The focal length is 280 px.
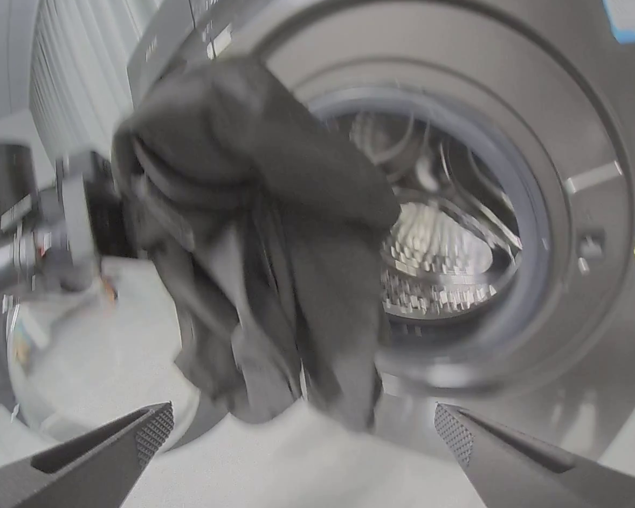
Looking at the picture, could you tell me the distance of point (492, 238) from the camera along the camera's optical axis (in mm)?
487

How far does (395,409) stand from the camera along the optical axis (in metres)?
0.41

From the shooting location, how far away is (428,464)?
1.456 ft

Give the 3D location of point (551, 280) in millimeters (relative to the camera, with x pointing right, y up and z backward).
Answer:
(193, -20, -192)

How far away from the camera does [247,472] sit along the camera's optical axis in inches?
21.40

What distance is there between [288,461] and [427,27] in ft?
2.49

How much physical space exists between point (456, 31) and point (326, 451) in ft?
2.35

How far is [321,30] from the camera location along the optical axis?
0.626 ft

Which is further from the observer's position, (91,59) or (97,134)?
(97,134)

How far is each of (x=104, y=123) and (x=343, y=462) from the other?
2138mm

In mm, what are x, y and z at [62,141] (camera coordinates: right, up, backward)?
(-2683, 1237, -2161)

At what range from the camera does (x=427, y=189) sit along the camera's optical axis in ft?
1.68

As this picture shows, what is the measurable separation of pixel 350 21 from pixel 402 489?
2.221 feet

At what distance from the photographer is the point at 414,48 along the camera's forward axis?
168 millimetres

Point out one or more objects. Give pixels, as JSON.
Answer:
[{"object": "garment", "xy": [253, 242]}]

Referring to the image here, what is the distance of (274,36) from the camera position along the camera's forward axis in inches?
8.18

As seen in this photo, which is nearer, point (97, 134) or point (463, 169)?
point (463, 169)

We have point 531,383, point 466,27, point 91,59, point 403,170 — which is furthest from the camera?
point 91,59
